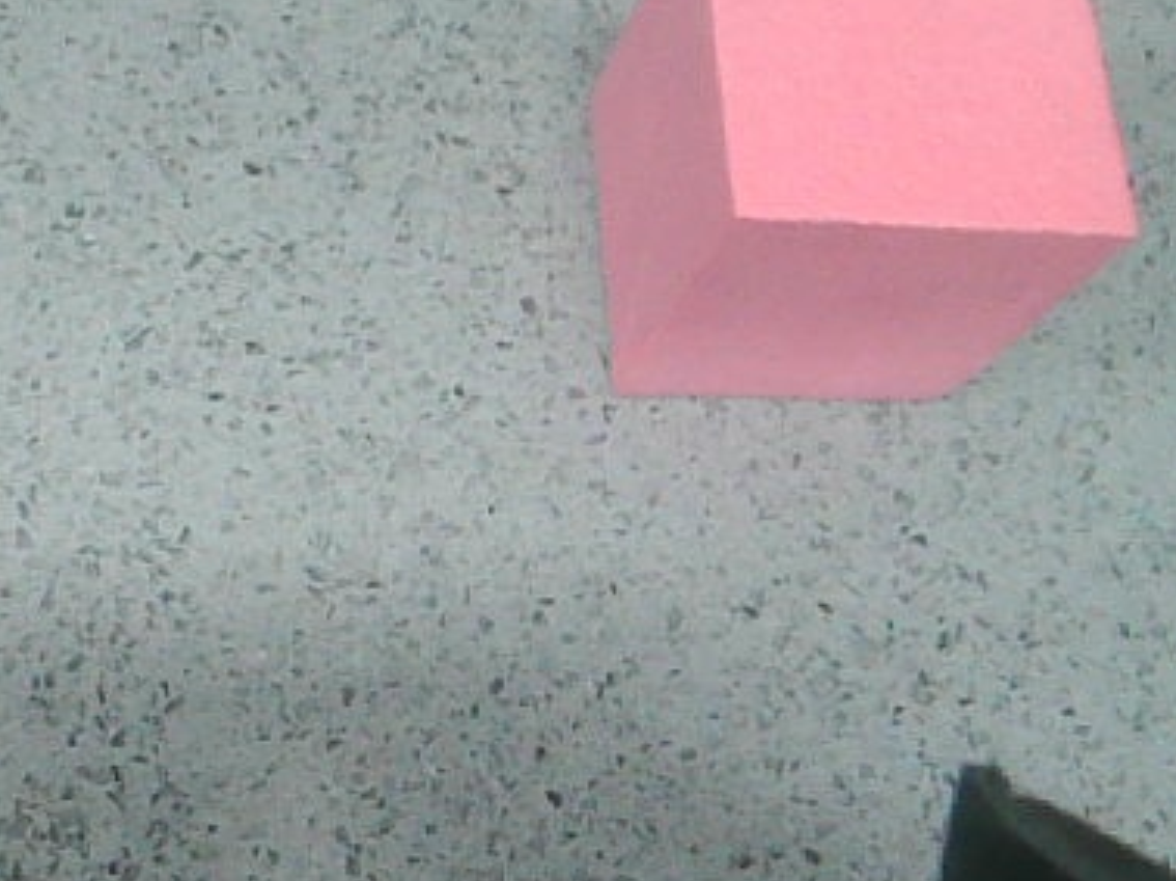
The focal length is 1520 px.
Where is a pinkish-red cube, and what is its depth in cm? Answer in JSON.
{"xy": [857, 138], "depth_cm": 21.4}
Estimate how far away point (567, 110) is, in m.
0.278
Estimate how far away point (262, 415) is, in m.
0.251
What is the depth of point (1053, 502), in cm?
26.5
